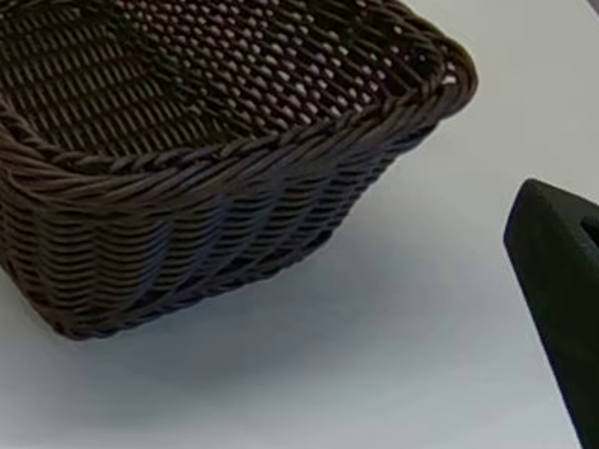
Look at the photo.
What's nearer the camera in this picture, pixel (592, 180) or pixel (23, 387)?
pixel (23, 387)

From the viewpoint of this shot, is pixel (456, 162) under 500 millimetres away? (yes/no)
No

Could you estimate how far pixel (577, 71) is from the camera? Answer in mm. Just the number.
721

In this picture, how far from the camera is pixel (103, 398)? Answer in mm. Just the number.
392

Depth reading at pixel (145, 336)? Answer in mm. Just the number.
424

